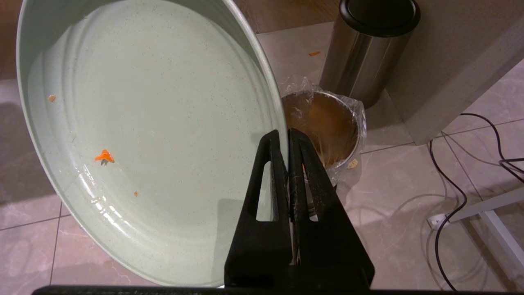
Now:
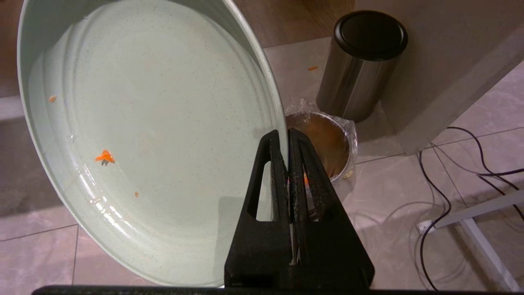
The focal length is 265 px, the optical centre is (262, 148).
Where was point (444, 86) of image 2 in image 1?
[461, 64]
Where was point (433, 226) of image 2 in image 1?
[447, 220]
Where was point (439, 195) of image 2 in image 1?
[451, 187]
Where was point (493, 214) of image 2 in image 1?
[512, 207]
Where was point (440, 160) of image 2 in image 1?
[452, 150]
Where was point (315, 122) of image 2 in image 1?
[319, 103]
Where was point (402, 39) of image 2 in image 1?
[415, 14]
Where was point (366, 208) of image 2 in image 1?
[373, 201]
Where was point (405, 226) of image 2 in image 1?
[416, 221]
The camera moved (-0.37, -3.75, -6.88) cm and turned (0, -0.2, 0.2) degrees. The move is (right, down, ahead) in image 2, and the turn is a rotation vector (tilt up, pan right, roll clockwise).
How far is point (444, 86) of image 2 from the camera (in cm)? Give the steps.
Same point in image 1: (461, 64)
Lens distortion: small
Without the rotation = (461, 64) rotated by (0, 0.2, -0.2) degrees = (462, 63)
Disparity in y = 63 − 86 = -23 px
Pixels from centre = 63 − 148 = -85 px
Depth = (focal length × move down − pixels from centre × move ahead) / disparity = (265 × (-3.75) − (-85) × (-6.88)) / (-23) = (-993.75 − 584.8) / (-23) = -1578.55 / (-23) = 68.6 cm
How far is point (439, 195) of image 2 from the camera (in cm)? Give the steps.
Same point in image 1: (451, 187)
Lens distortion: small
Without the rotation = (451, 187) rotated by (0, 0.2, -0.2) degrees = (453, 186)
Disparity in x = 453 − 439 = 14 px
Pixels from centre = 453 − 262 = 191 px
Depth = (focal length × move right − pixels from centre × move ahead) / disparity = (265 × (-0.37) − 191 × (-6.88)) / 14 = (-98.05 − (-1314.08)) / 14 = 1216.03 / 14 = 86.9 cm
